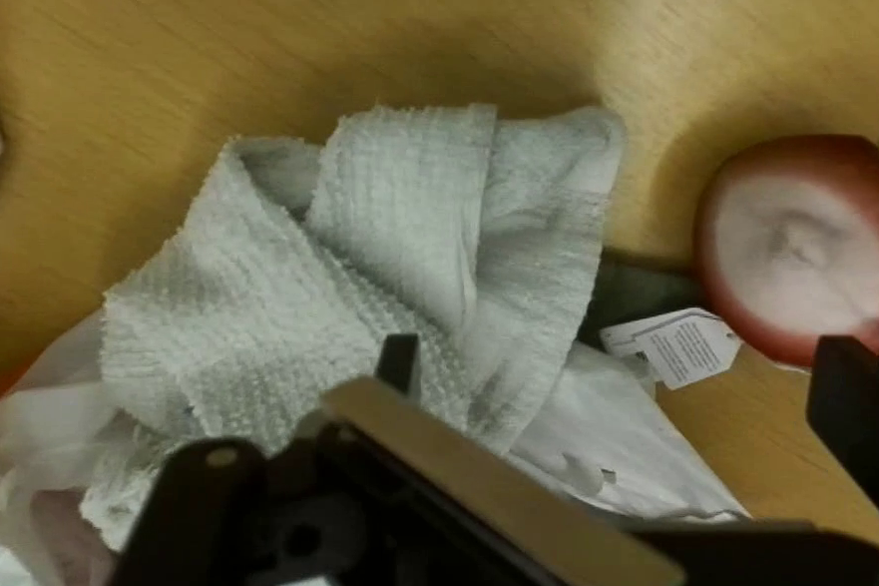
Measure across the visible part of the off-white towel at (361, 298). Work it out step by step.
Physical span: about 17.4 cm
Opposite edges: (101, 362), (600, 240)
Span in the image = sqrt((600 - 101)^2 + (362 - 240)^2) = 514 px
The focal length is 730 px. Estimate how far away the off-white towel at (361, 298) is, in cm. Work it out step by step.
Distance from the camera = focal length * physical span / span in the image = 730 * 17.4 / 514 = 24.7 cm
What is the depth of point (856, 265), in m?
0.221
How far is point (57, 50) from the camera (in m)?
0.250
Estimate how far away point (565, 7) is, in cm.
24.9
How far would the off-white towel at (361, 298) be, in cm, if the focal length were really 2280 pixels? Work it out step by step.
Distance from the camera = focal length * physical span / span in the image = 2280 * 17.4 / 514 = 77.2 cm
